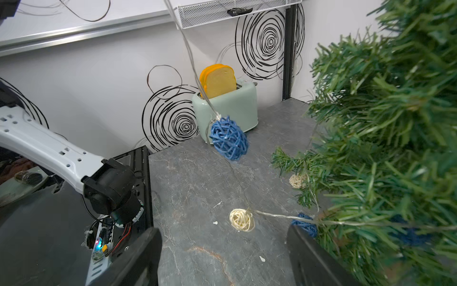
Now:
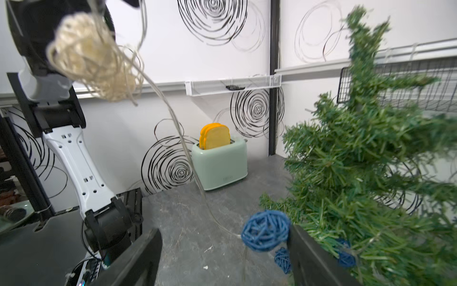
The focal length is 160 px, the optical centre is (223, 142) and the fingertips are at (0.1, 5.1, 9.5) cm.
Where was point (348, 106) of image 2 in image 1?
out of view
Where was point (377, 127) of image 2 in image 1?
out of view
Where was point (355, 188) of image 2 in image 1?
[455, 149]
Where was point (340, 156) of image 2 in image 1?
[441, 88]
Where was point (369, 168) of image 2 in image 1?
out of view
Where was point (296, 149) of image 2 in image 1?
[336, 83]
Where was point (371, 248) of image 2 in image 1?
out of view
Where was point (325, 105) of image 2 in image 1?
out of view
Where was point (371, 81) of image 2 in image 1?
out of view
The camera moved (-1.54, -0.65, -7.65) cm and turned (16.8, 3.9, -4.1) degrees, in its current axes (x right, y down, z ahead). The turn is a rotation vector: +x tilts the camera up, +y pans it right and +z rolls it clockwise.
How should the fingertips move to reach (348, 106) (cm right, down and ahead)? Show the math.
Match in image 1: out of view, so can't triangulate
Estimated depth ≈ 20.7 cm
Right of the camera ≈ 16.2 cm
Down from the camera ≈ -4.3 cm
Offset = (right, down, depth) - fingertips = (16.2, -4.3, 20.7) - (0.1, 5.1, 9.5) = (16.1, -9.4, 11.2) cm
Would closing now pinch that exact spot? no
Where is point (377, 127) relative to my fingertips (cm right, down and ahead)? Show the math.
Match in image 1: out of view, so can't triangulate
Estimated depth ≈ 16.6 cm
Right of the camera ≈ 16.0 cm
Down from the camera ≈ -1.4 cm
Offset = (right, down, depth) - fingertips = (16.0, -1.4, 16.6) - (0.1, 5.1, 9.5) = (15.9, -6.5, 7.1) cm
Would closing now pinch that exact spot? no
